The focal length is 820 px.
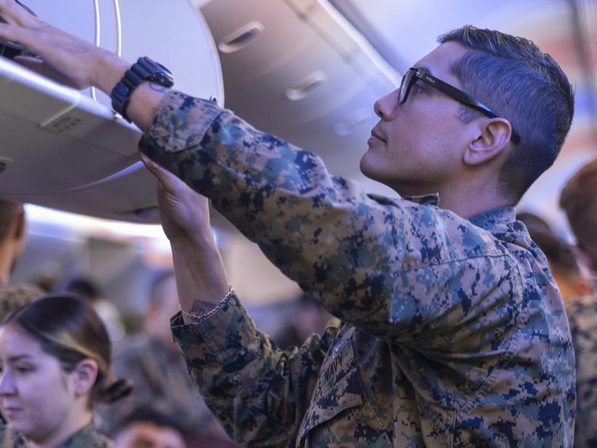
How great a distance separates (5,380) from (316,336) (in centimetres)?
87

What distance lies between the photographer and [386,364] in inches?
55.3

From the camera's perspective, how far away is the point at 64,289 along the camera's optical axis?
198 inches

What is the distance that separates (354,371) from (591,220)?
1545 mm

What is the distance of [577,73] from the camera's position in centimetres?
485

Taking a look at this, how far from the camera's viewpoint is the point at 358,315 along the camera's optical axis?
3.73 feet

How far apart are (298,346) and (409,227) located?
0.80m

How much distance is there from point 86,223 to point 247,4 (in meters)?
7.45

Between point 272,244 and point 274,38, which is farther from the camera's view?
point 274,38

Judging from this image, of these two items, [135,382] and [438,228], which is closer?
[438,228]

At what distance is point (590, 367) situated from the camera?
7.46 feet

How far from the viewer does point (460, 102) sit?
147cm

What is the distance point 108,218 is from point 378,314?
923 millimetres

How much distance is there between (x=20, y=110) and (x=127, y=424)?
6.93 ft

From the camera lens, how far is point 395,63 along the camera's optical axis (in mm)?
2648

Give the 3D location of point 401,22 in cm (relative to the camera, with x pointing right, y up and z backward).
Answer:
(32, 63, -257)

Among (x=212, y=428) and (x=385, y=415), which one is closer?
(x=385, y=415)

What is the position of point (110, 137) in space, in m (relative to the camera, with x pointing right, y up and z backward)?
(-0.32, 0.15, -1.39)

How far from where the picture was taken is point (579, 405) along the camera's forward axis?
2.27 m

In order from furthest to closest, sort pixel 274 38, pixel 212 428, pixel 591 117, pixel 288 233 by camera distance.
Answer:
pixel 591 117, pixel 212 428, pixel 274 38, pixel 288 233

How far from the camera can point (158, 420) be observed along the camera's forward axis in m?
3.12

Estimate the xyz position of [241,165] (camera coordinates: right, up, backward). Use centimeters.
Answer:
(-8, 8, -112)

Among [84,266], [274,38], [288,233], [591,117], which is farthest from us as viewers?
[84,266]
